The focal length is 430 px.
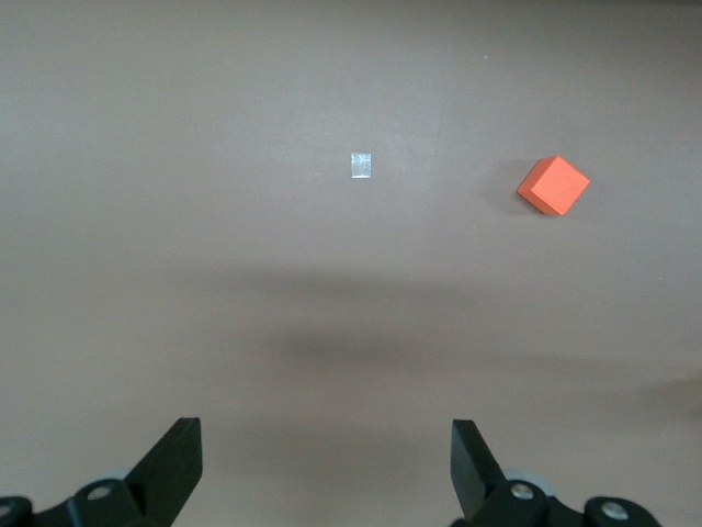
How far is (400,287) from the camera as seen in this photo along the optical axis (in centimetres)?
54.9

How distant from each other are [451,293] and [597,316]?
0.637ft

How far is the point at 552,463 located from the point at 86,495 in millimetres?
632

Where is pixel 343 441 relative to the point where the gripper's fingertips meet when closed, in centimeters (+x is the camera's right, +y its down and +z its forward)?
(-0.4, 17.8, 42.3)

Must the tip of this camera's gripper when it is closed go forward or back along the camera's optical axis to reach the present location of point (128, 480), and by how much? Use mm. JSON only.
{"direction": "back", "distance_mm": 48}

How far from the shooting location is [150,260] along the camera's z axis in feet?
1.800

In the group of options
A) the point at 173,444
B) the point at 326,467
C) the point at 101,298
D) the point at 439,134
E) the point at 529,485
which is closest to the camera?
the point at 529,485

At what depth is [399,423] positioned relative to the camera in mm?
581

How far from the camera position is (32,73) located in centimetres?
51.1

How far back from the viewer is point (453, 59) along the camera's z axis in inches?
19.75

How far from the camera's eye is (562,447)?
58.3cm

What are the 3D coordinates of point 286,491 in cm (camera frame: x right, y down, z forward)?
(-9.6, 31.8, 60.3)

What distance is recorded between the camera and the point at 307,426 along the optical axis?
0.585 m

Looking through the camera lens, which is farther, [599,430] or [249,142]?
[599,430]

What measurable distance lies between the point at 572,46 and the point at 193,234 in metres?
0.513

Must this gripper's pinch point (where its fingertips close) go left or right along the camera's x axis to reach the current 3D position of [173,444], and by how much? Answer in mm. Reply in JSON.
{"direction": "left", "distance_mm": 45}

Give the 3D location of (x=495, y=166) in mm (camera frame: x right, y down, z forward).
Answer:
(173, -125, 521)

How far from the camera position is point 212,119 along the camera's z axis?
1.696 feet

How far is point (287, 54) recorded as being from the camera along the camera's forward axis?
19.81 inches

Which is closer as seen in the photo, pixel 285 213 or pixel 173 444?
pixel 173 444

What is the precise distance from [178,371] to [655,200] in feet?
2.150

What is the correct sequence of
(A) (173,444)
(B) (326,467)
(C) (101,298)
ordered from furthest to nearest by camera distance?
1. (B) (326,467)
2. (C) (101,298)
3. (A) (173,444)

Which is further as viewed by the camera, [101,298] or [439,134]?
[101,298]

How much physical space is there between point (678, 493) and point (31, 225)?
0.947 m

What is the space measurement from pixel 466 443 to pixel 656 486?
25.73 inches

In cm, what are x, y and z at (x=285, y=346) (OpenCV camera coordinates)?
(-9.1, 10.4, 56.5)

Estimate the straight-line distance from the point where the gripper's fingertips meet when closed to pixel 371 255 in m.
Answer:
0.387
